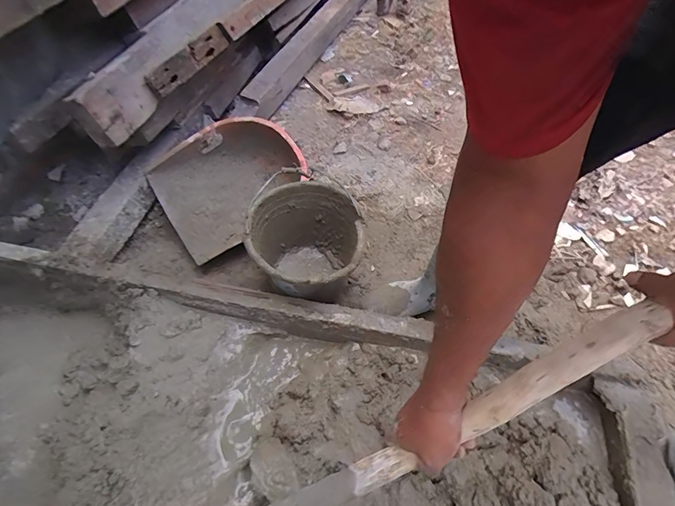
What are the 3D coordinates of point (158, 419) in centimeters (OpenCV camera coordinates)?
(-33.8, 31.4, 75.1)

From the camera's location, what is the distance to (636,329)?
38.4cm

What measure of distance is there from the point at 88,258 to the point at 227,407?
51.4cm

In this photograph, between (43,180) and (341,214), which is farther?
(43,180)

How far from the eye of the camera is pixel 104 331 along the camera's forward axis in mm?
991

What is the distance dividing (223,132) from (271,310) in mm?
654

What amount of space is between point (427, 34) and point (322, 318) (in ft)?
5.80

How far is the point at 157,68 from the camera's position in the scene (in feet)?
3.72

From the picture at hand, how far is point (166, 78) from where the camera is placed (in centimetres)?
115.1

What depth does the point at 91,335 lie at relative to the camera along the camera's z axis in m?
0.98

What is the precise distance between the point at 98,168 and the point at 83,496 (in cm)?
100.7

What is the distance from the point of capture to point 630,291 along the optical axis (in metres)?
1.08

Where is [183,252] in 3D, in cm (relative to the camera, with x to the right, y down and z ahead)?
(-44.0, -0.2, 114.0)

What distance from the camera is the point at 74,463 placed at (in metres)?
0.69

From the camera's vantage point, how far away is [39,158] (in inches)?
48.93

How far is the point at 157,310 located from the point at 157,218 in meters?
0.41

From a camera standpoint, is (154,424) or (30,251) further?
(30,251)

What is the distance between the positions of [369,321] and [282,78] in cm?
107.3

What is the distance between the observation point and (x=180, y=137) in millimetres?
1326

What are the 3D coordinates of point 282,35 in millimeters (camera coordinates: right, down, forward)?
(-230, -902, 1651)

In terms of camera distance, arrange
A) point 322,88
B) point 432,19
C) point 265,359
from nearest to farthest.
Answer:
point 265,359 → point 322,88 → point 432,19

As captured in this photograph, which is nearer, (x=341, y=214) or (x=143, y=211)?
(x=341, y=214)

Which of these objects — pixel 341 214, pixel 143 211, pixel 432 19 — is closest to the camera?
pixel 341 214
